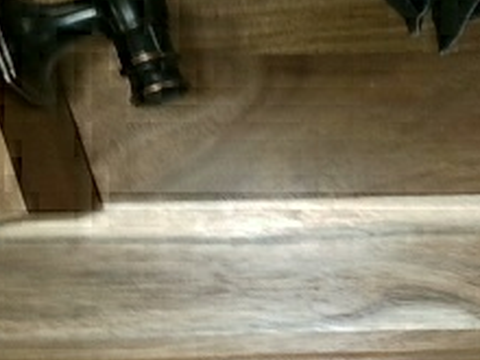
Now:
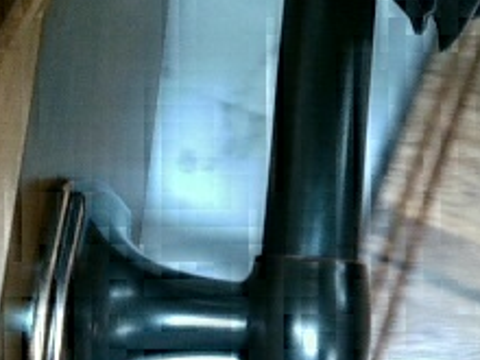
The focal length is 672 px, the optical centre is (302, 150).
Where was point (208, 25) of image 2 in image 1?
out of view
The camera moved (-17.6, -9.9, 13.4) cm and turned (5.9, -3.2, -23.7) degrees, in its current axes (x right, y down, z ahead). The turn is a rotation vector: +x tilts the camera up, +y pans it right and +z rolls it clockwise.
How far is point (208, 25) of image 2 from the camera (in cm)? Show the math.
In image 1: out of view, so can't triangulate
Estimated depth ~ 23.3 cm
